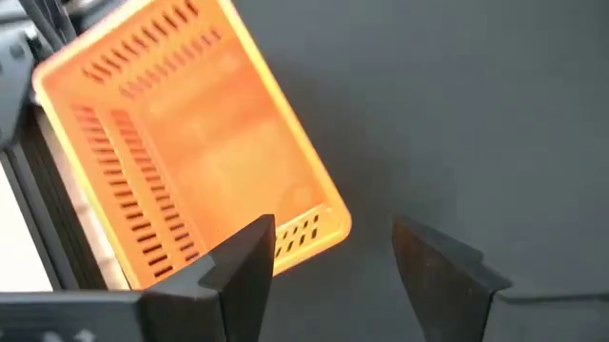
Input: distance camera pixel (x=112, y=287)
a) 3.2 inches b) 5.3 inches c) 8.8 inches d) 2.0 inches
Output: c) 8.8 inches
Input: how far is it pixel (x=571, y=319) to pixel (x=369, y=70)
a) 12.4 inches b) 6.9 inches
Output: b) 6.9 inches
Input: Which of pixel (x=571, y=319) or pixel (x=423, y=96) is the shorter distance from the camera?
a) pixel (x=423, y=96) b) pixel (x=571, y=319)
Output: b) pixel (x=571, y=319)
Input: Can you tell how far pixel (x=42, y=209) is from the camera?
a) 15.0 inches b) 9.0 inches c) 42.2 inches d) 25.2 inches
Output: b) 9.0 inches
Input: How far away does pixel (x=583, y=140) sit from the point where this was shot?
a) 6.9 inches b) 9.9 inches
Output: a) 6.9 inches
